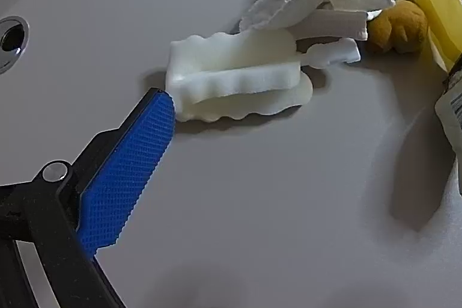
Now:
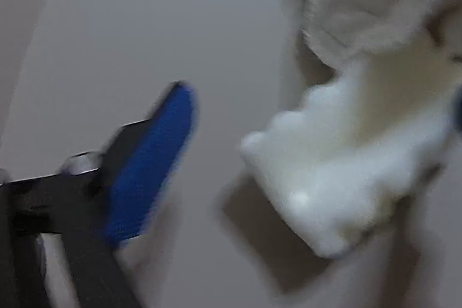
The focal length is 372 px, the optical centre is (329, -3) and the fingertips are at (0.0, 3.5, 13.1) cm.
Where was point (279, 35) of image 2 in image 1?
[231, 15]
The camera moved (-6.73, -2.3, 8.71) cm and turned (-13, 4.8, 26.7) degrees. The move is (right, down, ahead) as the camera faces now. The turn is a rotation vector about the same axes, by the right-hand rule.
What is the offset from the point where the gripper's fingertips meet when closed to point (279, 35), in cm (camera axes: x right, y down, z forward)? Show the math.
Match in image 1: (231, 15)
Lens distortion: small
With the camera's turn undone = (231, 15) rotated by (13, -4.8, -26.7) degrees = (197, -17)
Parallax in x = 197 - 279 = -82 px
Pixels from centre = 197 - 329 = -132 px
Depth = (focal length * move right - pixels from centre * move ahead) / parallax = (372 * (-6.73) - (-132) * 8.71) / (-82) = (-2503.56 - (-1149.72)) / (-82) = -1353.84 / (-82) = 16.5 cm
Right of the camera = (x - centre x) * depth / focal length = (279 - 329) * 16.5 / 372 = -2.2 cm
Down from the camera = (y - centre y) * depth / focal length = (35 - (-3)) * 16.5 / 372 = 1.7 cm
From the fingertips = (right, down, depth) - fingertips = (-2.2, 1.7, 16.5) - (0.0, 3.5, 13.1) = (-2.2, -1.8, 3.4) cm
Between the fingers? no
